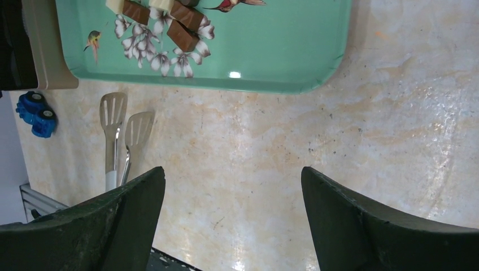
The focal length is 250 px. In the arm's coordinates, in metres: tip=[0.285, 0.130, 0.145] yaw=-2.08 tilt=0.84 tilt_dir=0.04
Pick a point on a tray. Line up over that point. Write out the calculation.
Tray: pixel (271, 46)
Going straight down, the gripper lands at: (296, 137)
Error right in the picture: about -0.028 m
Error up in the picture: about 0.093 m
Picture right, in the arm's axes = (cos(yaw), sin(yaw)) = (cos(-2.08), sin(-2.08)) = (-0.487, -0.873)
Picture up, in the arm's axes = (-sin(yaw), cos(yaw)) = (0.873, -0.487)
Move = error right * picture right + error up * picture up = -0.028 * (-0.487, -0.873) + 0.093 * (0.873, -0.487) = (0.095, -0.021) m
New position = tip + move = (0.285, 0.130) + (0.095, -0.021) = (0.380, 0.109) m
Length of the move = sqrt(0.095^2 + (-0.021)^2) = 0.097 m
Lined up already (within 0.02 m)? 0.097 >= 0.02, so no
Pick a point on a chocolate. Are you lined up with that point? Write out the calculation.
Chocolate: pixel (185, 39)
Going straight down, the gripper lands at: (296, 137)
Error right in the picture: about -0.127 m
Error up in the picture: about 0.107 m
Picture right, in the arm's axes = (cos(yaw), sin(yaw)) = (cos(-2.08), sin(-2.08)) = (-0.487, -0.873)
Picture up, in the arm's axes = (-sin(yaw), cos(yaw)) = (0.873, -0.487)
Move = error right * picture right + error up * picture up = -0.127 * (-0.487, -0.873) + 0.107 * (0.873, -0.487) = (0.155, 0.059) m
New position = tip + move = (0.285, 0.130) + (0.155, 0.059) = (0.440, 0.189) m
Length of the move = sqrt(0.155^2 + 0.059^2) = 0.166 m
Lined up (within 0.02 m)? 0.166 >= 0.02, so no
